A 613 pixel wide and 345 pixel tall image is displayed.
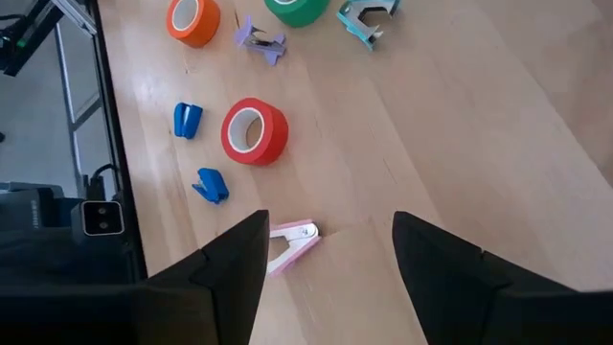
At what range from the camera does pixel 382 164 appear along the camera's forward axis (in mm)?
248

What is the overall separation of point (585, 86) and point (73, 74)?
2873mm

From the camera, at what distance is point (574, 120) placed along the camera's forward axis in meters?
0.19

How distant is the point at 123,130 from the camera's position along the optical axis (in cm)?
43.3

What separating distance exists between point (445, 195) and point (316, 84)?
0.15m

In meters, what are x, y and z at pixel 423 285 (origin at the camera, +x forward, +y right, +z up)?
(0.085, 0.032, -0.031)

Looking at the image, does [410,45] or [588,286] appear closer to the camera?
[588,286]

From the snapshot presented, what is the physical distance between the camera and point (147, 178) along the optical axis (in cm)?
39.4

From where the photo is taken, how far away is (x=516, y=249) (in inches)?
7.84

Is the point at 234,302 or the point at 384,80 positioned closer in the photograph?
the point at 234,302

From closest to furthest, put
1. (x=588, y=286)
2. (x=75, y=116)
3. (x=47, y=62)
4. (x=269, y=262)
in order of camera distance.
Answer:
(x=588, y=286)
(x=269, y=262)
(x=75, y=116)
(x=47, y=62)

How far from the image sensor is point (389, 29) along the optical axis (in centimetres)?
25.8

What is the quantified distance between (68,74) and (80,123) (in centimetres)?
48.1

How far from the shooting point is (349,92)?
270 millimetres

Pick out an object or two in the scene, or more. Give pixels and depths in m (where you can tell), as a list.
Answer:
- red tape ring (254, 131)
- pink staple remover (292, 243): 0.264 m

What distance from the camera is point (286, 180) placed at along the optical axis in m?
0.29

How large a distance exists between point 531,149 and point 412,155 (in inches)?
2.96

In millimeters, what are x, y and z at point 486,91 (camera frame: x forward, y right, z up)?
(218, 127, 56)
